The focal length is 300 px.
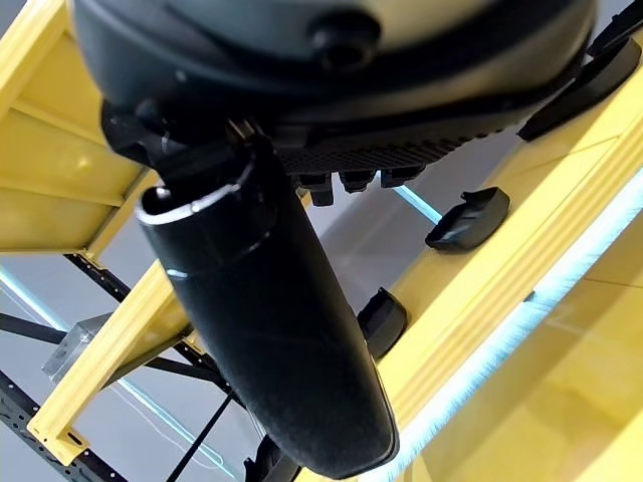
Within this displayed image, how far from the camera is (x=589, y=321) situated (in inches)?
26.57

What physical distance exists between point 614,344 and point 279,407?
0.788 meters

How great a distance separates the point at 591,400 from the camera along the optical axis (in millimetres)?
555

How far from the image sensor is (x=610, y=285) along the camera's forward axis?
690 mm

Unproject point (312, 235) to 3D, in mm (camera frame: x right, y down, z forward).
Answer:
(-2, -4, 81)

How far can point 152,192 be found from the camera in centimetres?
6.8

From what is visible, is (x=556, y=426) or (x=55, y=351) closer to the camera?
(x=55, y=351)

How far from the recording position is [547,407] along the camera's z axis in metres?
0.621

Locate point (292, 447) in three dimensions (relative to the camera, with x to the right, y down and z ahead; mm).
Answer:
(-8, 60, 92)

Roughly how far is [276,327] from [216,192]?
0.120 ft

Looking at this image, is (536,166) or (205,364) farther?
(205,364)

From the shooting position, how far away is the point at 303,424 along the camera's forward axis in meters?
0.088

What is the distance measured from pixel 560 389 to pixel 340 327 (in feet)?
2.548

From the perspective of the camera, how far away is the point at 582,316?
2.291ft

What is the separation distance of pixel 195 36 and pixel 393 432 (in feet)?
0.388

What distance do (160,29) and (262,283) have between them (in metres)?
0.051

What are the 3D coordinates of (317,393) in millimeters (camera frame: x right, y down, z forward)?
(-1, 41, 86)

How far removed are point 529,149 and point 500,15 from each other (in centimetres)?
80.7

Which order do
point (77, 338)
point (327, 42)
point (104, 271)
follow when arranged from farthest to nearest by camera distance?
point (104, 271), point (77, 338), point (327, 42)

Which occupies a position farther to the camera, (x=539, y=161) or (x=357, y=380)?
(x=539, y=161)

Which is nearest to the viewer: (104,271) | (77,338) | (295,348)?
(295,348)

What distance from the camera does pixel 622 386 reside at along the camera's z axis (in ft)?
1.720

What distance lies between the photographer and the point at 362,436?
92 millimetres
